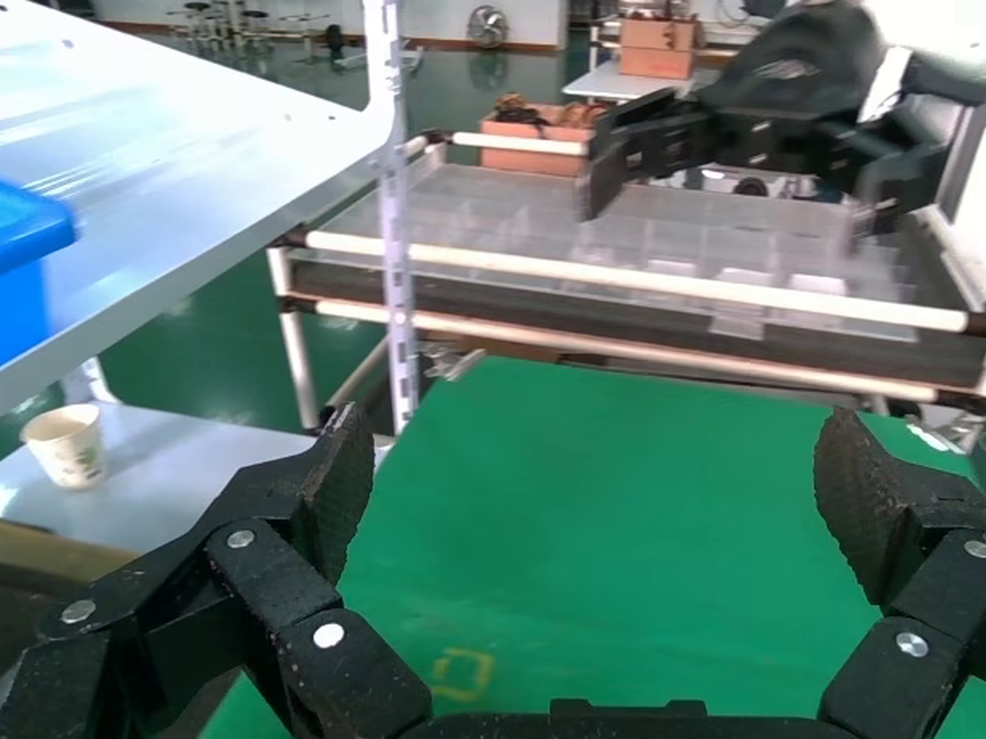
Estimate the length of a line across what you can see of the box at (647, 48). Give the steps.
Real size ≈ 45.2 cm
Endpoints: (620, 48), (694, 50)
Size in pixels = √((694 - 620)² + (50 - 48)²) = 74 px
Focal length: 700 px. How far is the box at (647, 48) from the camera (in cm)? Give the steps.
Depth = focal length · real size / size in pixels = 700 · 45.2 / 74 = 427.6 cm
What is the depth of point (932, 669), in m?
0.083
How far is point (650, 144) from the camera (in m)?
0.310
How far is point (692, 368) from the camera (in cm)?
103.7
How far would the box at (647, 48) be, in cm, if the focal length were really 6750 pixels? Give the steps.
Depth = focal length · real size / size in pixels = 6750 · 45.2 / 74 = 4123.0 cm
